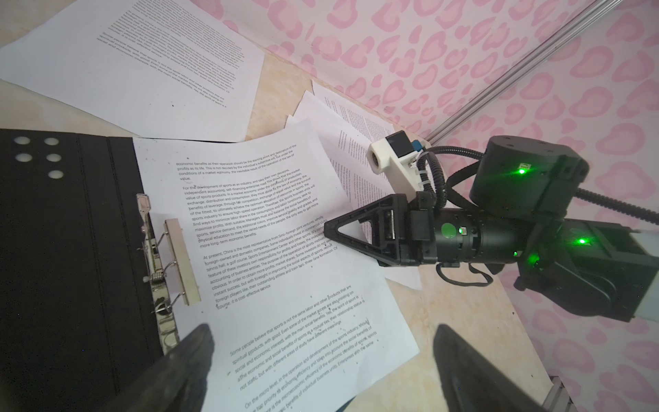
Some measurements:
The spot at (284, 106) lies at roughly 40.8 centimeters from the camera.
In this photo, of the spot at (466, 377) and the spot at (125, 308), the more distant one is the spot at (125, 308).
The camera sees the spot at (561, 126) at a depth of 62.4 centimeters.
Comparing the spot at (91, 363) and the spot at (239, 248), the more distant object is the spot at (239, 248).
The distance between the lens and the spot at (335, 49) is 53.3 centimeters.
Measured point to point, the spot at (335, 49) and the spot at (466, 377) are 60.2 centimeters apart.
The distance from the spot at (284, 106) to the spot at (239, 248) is 26.6 centimeters.
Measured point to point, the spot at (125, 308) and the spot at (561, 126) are 95.7 centimeters apart.
